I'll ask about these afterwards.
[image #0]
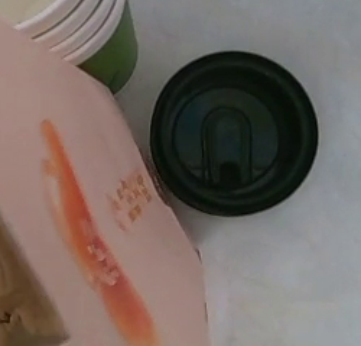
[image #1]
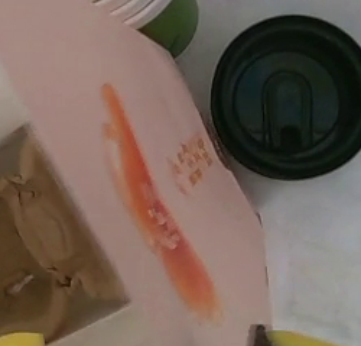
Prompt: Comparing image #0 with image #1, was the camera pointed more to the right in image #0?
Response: yes

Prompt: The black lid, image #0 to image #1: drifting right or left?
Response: right

